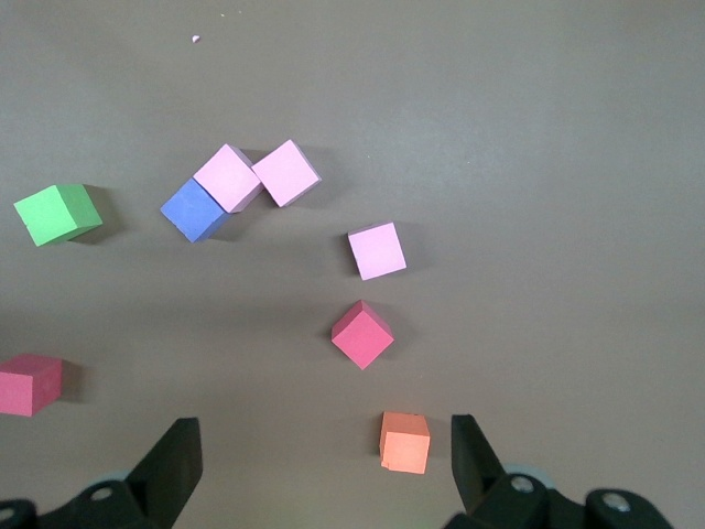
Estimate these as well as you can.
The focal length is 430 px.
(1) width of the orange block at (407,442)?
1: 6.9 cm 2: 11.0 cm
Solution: 1
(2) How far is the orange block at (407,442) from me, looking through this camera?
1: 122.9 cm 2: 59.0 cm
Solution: 2
